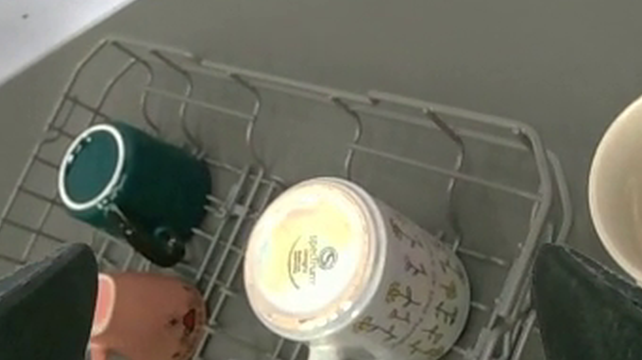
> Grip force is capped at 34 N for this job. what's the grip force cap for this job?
The grip force is capped at 34 N.
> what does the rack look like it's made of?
metal wire
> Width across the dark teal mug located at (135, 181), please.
83 mm
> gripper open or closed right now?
open
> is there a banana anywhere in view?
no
